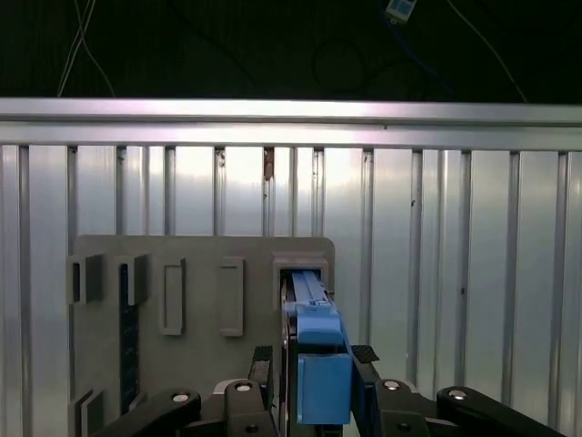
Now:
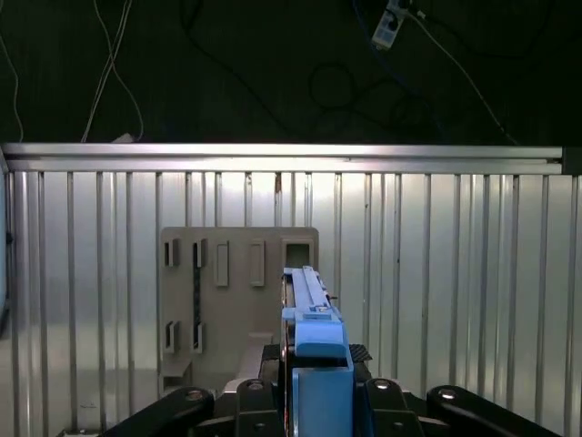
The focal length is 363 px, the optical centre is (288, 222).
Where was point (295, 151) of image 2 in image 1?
[296, 112]
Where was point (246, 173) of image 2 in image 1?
[217, 148]
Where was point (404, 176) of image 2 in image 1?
[475, 154]
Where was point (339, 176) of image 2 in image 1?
[369, 153]
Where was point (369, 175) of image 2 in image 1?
[418, 152]
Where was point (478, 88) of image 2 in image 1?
[509, 69]
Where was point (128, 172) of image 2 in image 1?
[22, 145]
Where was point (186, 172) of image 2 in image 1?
[118, 146]
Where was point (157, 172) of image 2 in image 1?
[70, 146]
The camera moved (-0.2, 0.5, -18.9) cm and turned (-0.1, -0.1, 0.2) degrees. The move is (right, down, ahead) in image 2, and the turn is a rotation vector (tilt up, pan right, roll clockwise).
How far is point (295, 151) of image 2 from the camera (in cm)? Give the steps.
In image 1: (296, 112)
Lens distortion: small
With the camera's turn undone = (296, 112) rotated by (0.1, 0.1, -0.2) degrees = (296, 111)
Parallax in y = 111 - 151 = -40 px
Pixels from centre = 111 - 222 = -111 px
Depth = (focal length * move down - pixels from centre * move ahead) / parallax = (363 * 0.5 - (-111) * (-18.9)) / (-40) = (181.5 - 2097.9) / (-40) = -1916.4 / (-40) = 47.9 cm
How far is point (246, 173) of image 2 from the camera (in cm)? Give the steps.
In image 1: (217, 148)
Lens distortion: small
With the camera's turn undone = (217, 148) rotated by (0.1, 0.1, -0.2) degrees = (217, 148)
Parallax in x = 217 - 246 = -29 px
Pixels from centre = 217 - 288 = -71 px
Depth = (focal length * move right - pixels from centre * move ahead) / parallax = (363 * (-0.2) - (-71) * (-18.9)) / (-29) = (-72.6 - 1341.9) / (-29) = -1414.5 / (-29) = 48.8 cm
